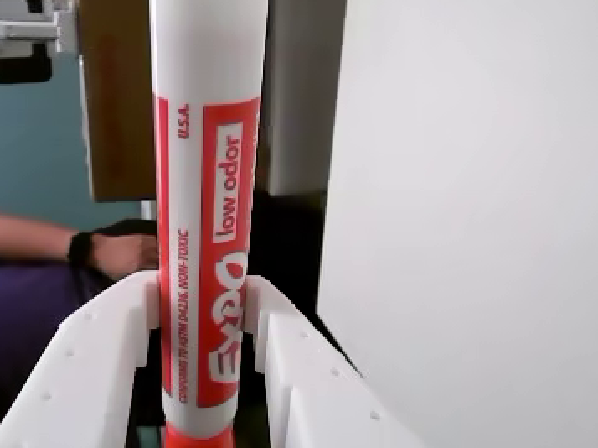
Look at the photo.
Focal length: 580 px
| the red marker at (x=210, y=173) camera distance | 120mm |
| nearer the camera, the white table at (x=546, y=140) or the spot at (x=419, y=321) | the white table at (x=546, y=140) |
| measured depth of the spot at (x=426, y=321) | 433mm |
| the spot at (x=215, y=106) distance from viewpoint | 113mm |
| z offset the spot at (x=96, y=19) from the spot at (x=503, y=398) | 346mm |
